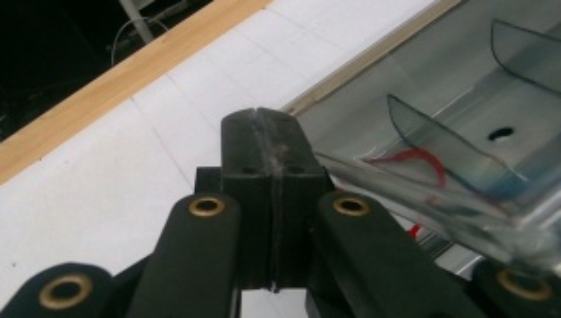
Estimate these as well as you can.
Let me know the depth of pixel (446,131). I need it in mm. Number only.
187
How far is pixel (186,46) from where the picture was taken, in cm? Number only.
35.7
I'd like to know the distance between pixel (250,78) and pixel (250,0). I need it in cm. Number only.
13.8
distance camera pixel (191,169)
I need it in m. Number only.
0.227
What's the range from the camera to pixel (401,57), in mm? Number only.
179
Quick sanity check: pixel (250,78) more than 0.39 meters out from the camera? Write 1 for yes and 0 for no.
0
